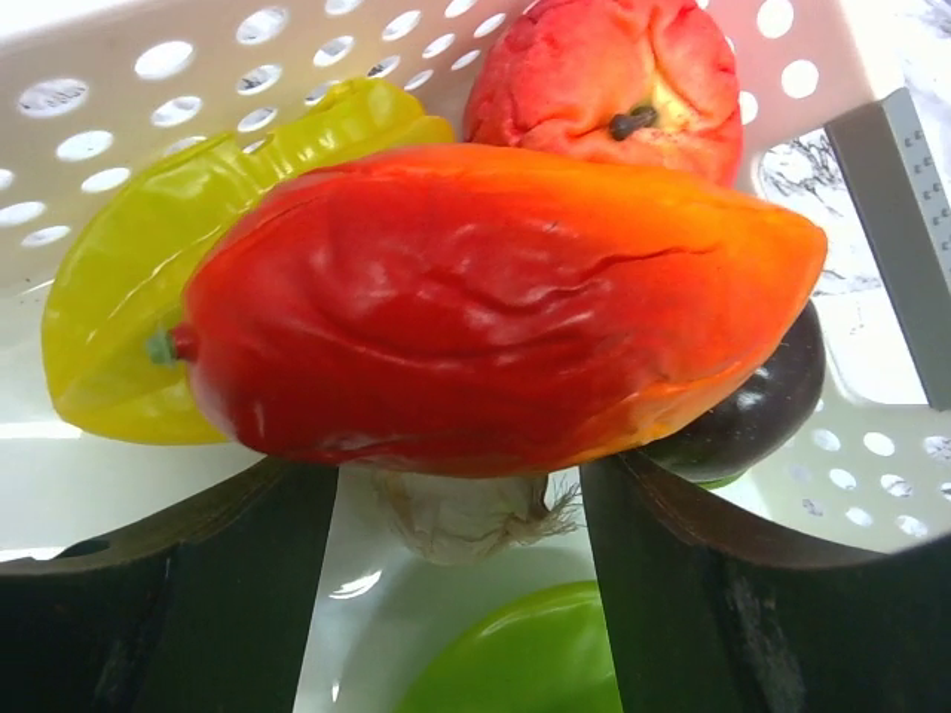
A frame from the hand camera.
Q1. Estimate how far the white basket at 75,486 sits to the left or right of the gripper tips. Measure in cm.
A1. Left by 8.6 cm

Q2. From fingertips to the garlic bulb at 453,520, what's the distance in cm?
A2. 2.1 cm

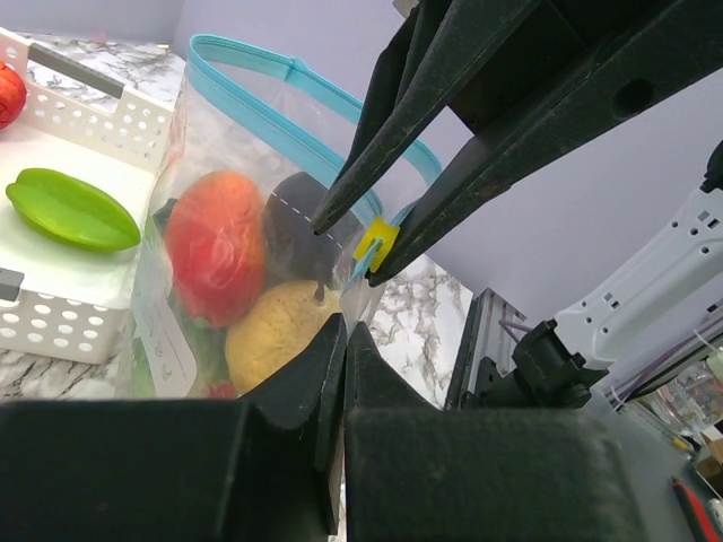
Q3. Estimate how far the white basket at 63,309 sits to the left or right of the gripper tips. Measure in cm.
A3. Left by 16.9 cm

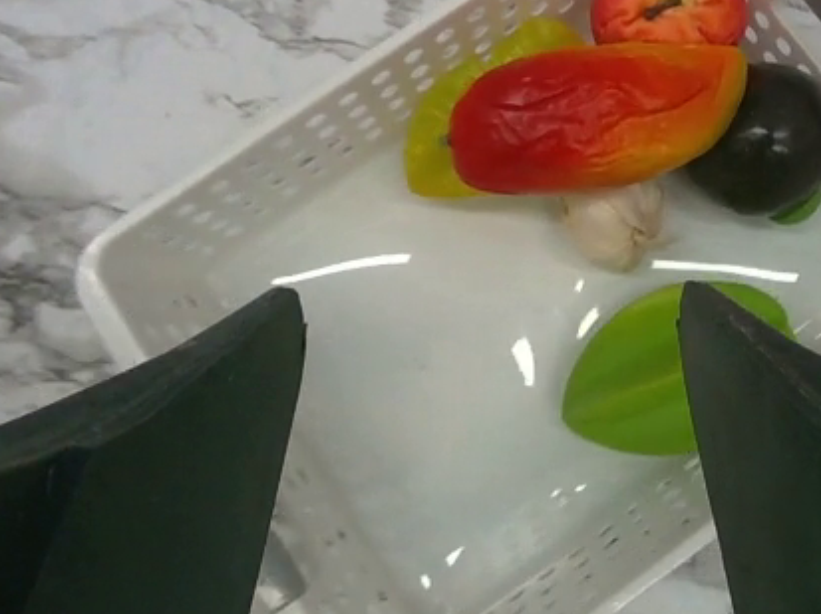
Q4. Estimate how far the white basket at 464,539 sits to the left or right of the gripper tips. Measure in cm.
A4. Left by 1.8 cm

